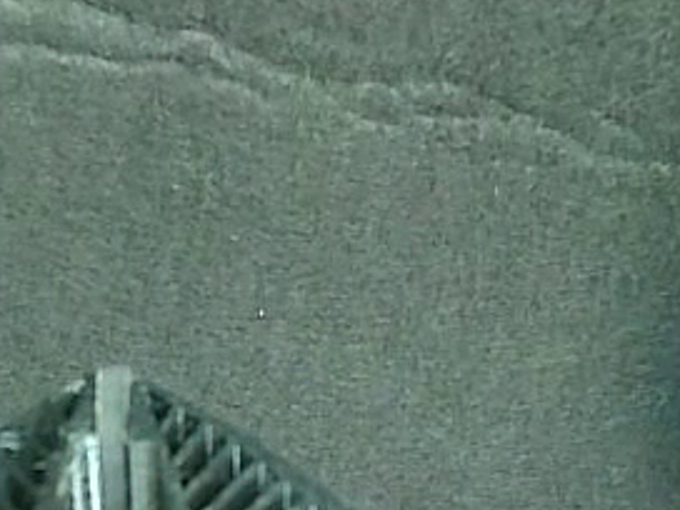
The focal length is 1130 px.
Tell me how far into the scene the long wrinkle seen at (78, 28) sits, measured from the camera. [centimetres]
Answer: about 17.2cm
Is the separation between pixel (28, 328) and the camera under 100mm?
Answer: no
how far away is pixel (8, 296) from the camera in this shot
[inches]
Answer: about 7.6in
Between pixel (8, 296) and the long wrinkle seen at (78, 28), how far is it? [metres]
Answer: about 0.050m
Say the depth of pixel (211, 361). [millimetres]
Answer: about 206mm
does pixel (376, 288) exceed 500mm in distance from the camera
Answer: no
